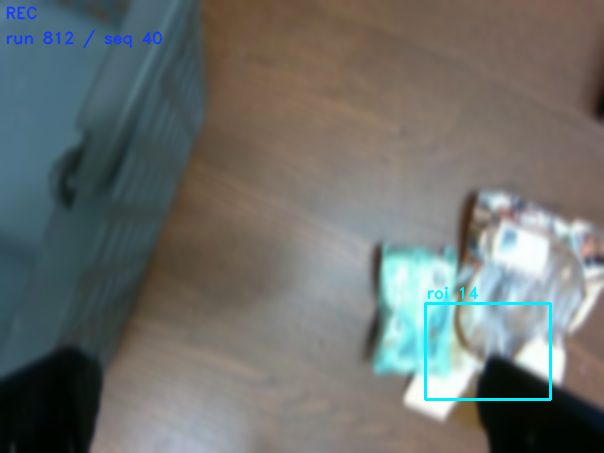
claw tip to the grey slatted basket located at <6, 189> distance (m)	0.400
